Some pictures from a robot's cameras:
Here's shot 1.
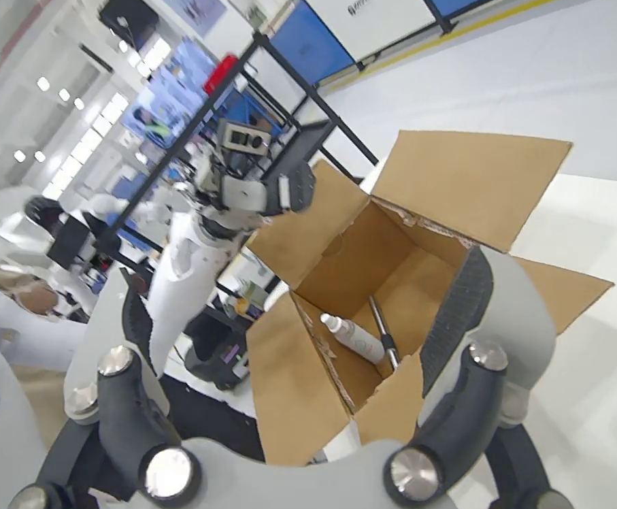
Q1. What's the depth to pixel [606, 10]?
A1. The z-distance from the camera to pixel [606, 10] is 145.3 centimetres.

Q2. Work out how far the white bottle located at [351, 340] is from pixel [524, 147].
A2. From the white bottle located at [351, 340] to pixel [524, 147] it is 35.2 centimetres.

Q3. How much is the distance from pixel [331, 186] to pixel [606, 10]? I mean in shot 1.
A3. The vector from pixel [331, 186] to pixel [606, 10] has a length of 201.6 centimetres.

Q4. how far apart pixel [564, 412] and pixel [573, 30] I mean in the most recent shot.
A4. Going straight from pixel [564, 412] to pixel [573, 30] covers 213.1 centimetres.

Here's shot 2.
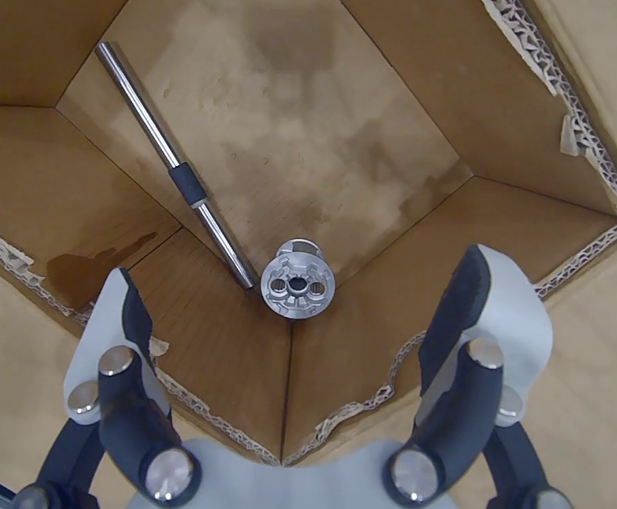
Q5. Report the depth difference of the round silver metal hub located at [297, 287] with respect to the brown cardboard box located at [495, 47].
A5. Behind the brown cardboard box located at [495, 47], at a greater camera distance, sits the round silver metal hub located at [297, 287], by 13.5 centimetres.

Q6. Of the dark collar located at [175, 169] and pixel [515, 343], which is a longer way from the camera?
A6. In this photo, of the dark collar located at [175, 169] and pixel [515, 343], the more distant one is the dark collar located at [175, 169].

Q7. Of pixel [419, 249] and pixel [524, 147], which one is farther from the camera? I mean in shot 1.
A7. Of the pair pixel [524, 147] and pixel [419, 249], the one farther out is pixel [419, 249].

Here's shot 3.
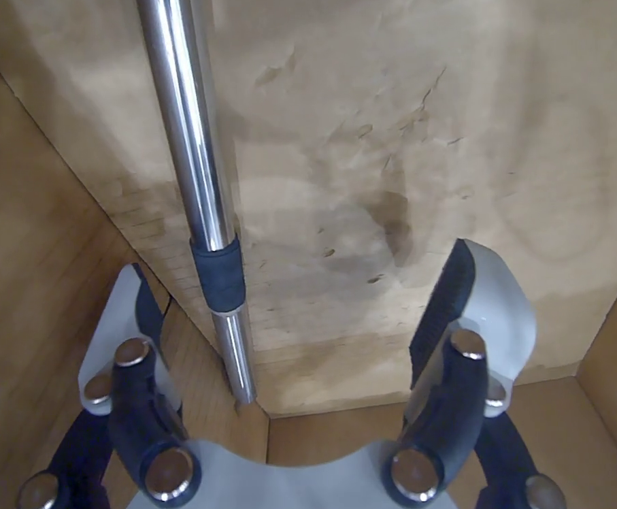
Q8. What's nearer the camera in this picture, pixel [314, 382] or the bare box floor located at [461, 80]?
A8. Comparing how far pixel [314, 382] and the bare box floor located at [461, 80] are from the camera, the nearer is the bare box floor located at [461, 80].

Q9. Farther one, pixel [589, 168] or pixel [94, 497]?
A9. Between pixel [94, 497] and pixel [589, 168], the one that lies farther from the camera is pixel [589, 168].

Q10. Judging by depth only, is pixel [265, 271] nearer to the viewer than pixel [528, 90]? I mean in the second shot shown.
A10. No.

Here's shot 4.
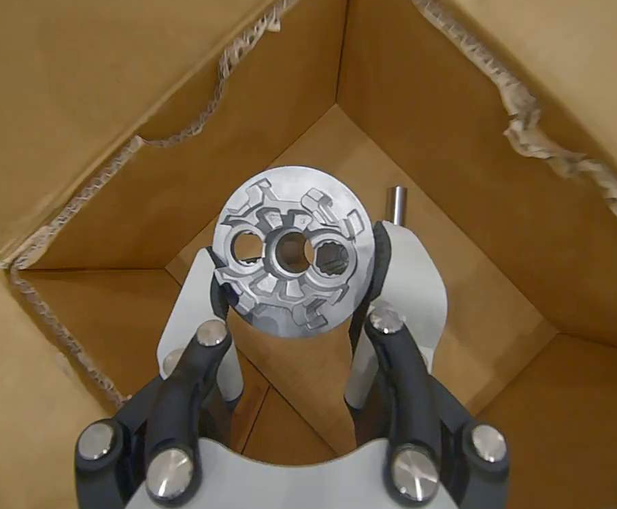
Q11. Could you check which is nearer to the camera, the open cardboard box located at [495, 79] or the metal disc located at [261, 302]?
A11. Of the metal disc located at [261, 302] and the open cardboard box located at [495, 79], the one nearer the lens is the metal disc.

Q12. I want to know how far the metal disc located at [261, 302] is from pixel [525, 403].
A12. distance from the metal disc located at [261, 302] to pixel [525, 403] is roughly 26.1 centimetres

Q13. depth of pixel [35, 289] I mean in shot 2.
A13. Seen from the camera, pixel [35, 289] lies at a depth of 15.9 centimetres.

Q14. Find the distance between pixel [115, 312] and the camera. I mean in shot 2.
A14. Pixel [115, 312] appears at a camera distance of 9.7 centimetres.

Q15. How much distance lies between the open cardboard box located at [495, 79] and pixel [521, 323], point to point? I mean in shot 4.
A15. The open cardboard box located at [495, 79] and pixel [521, 323] are 22.9 centimetres apart.

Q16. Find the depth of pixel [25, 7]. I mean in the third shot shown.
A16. Relative to the camera, pixel [25, 7] sits at a depth of 10.0 centimetres.

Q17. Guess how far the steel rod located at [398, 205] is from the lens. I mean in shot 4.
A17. The estimated depth of the steel rod located at [398, 205] from the camera is 28.2 centimetres.

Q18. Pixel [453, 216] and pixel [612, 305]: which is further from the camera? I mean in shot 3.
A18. Of pixel [453, 216] and pixel [612, 305], the camera is farther from pixel [612, 305].

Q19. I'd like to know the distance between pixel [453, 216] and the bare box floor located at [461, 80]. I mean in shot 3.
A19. Measured point to point, pixel [453, 216] and the bare box floor located at [461, 80] are 6.6 centimetres apart.

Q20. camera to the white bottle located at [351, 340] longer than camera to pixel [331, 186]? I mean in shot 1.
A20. No.

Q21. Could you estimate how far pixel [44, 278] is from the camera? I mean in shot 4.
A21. In camera coordinates, pixel [44, 278] has a depth of 16.2 centimetres.

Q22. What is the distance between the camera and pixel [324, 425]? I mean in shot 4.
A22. From the lens, pixel [324, 425] is about 29.3 centimetres away.

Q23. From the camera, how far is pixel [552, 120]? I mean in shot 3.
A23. Relative to the camera, pixel [552, 120] sits at a depth of 13.1 centimetres.

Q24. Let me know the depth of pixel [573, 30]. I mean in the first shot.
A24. The range from the camera to pixel [573, 30] is 156.4 centimetres.

